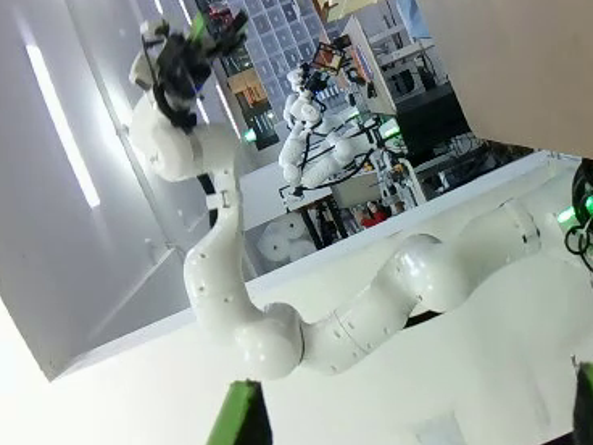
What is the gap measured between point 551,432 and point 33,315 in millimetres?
2283

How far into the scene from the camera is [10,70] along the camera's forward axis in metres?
2.863

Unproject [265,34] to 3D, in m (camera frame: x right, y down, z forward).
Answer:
(-0.429, -2.323, 7.000)

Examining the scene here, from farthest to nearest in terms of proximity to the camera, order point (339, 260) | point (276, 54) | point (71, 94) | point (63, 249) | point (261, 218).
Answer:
1. point (276, 54)
2. point (261, 218)
3. point (71, 94)
4. point (63, 249)
5. point (339, 260)

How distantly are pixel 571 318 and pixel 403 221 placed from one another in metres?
0.798

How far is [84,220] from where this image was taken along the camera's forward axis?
10.406 ft

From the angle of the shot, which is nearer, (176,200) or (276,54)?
(176,200)

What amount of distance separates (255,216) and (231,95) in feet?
7.186

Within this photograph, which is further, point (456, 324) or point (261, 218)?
point (261, 218)

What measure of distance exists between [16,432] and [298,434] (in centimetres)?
124.3

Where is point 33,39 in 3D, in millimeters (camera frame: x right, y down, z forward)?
(-1656, -1096, 3240)

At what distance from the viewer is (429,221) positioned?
2.024 metres

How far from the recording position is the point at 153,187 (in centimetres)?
444.1

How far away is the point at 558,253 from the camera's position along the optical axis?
207.5 cm

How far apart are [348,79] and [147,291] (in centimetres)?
196.4

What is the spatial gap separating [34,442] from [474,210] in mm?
2067

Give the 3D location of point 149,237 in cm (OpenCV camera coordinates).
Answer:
(-102.5, 10.9, 396.0)

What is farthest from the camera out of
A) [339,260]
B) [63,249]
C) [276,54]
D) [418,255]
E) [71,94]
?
[276,54]

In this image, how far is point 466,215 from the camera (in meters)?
2.009

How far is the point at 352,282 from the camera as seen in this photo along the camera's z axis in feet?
6.743

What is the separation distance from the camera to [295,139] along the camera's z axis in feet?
11.542

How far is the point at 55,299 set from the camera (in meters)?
2.555

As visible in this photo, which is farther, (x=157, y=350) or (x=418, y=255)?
(x=157, y=350)
